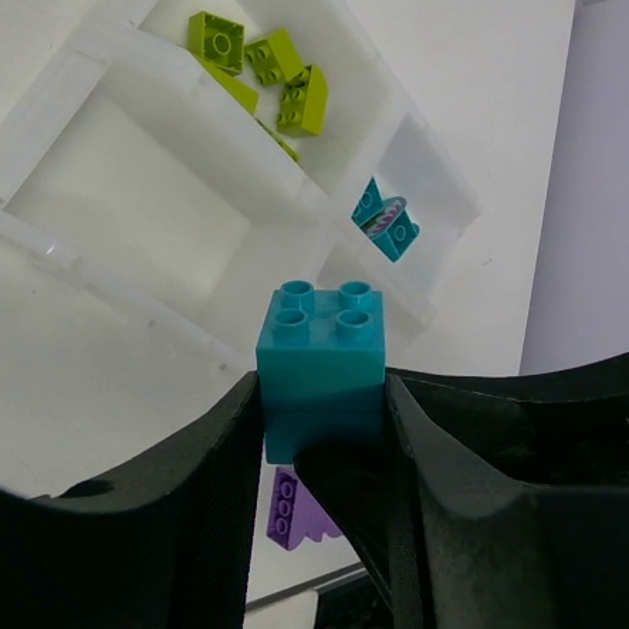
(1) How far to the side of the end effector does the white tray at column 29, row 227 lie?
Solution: Left: 5.8 inches.
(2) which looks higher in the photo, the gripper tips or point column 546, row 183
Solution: Point column 546, row 183.
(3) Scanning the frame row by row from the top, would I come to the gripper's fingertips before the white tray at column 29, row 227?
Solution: No.
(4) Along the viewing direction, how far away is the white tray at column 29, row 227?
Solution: Roughly 10.4 inches.
